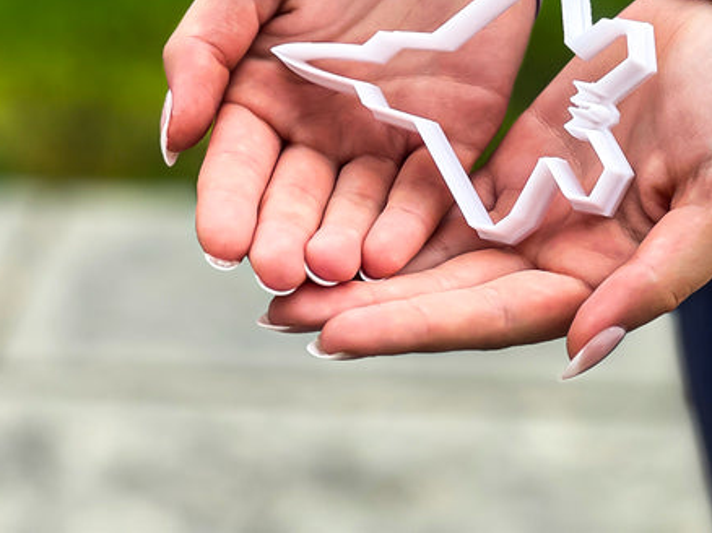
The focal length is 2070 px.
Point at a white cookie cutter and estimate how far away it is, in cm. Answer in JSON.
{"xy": [581, 109], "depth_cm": 57.5}
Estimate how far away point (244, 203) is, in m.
0.556
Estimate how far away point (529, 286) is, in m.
0.538
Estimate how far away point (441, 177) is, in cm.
59.6
